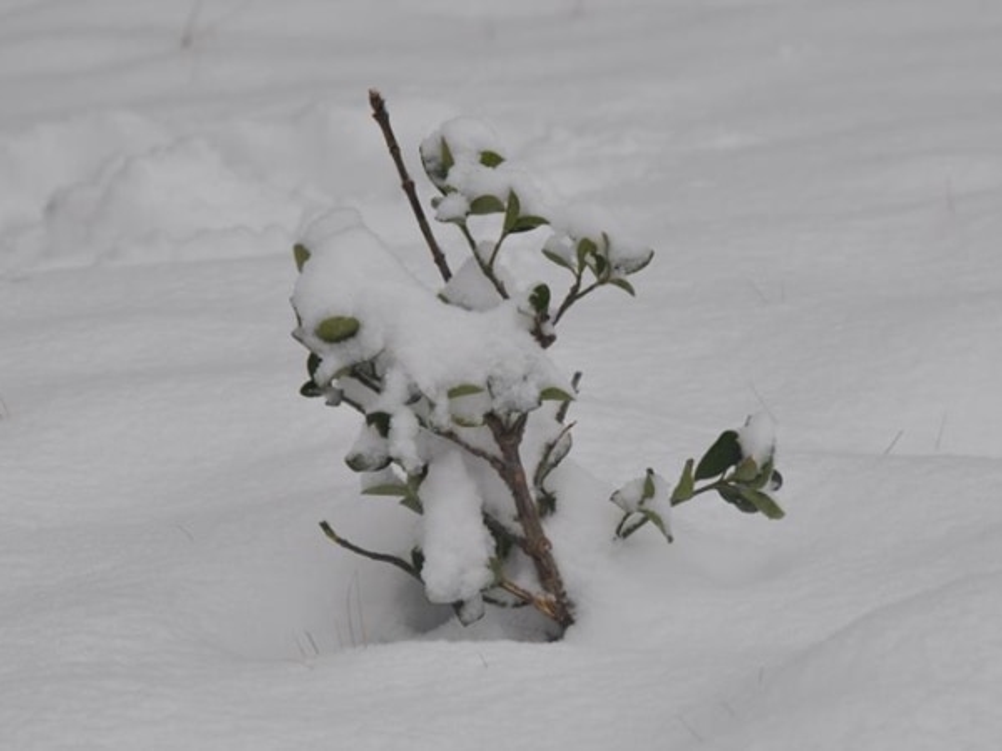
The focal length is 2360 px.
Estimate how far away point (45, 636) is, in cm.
134.4
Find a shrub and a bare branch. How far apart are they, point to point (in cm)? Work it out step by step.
Shrub: at (481, 378), depth ≈ 127.3 cm
Bare branch: at (408, 182), depth ≈ 129.4 cm
Gap in the image plane ≈ 11.5 cm
Depth gap = 129.4 − 127.3 = 2.1 cm
Straight-line distance = √(gap in the image plane² + depth gap²) = √(11.5² + 2.1²) = 11.7 cm
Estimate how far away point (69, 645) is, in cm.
133.2
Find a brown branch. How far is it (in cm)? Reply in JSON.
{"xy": [531, 523], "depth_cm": 133.9}
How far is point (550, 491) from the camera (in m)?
1.402
